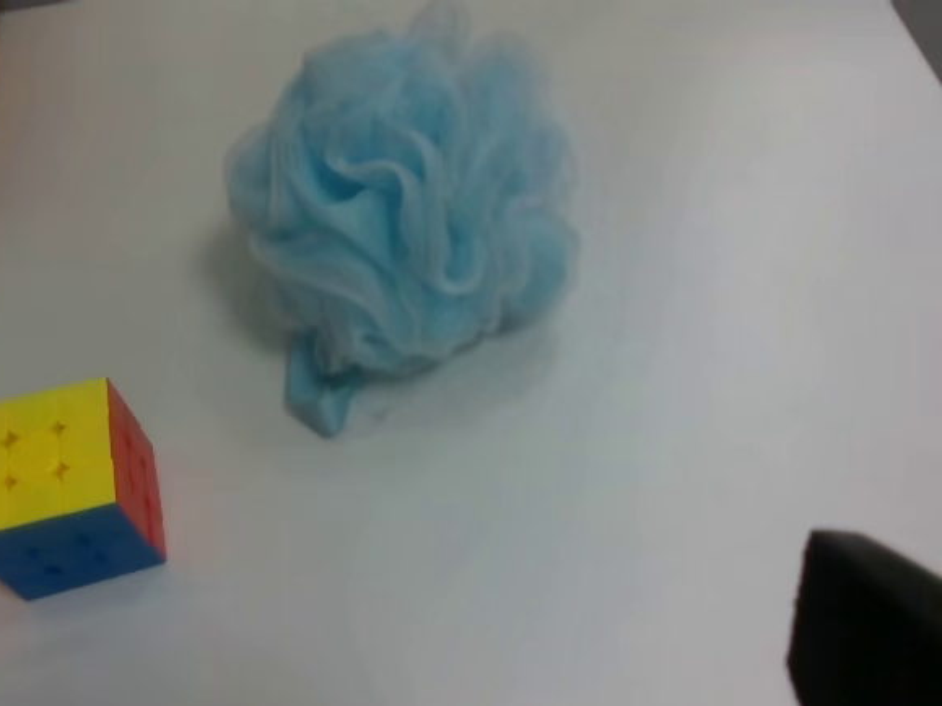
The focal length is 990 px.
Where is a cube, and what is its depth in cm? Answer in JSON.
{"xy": [57, 472], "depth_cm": 29.1}
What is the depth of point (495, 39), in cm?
45.6
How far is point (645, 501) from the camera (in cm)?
33.1
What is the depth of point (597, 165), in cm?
41.3
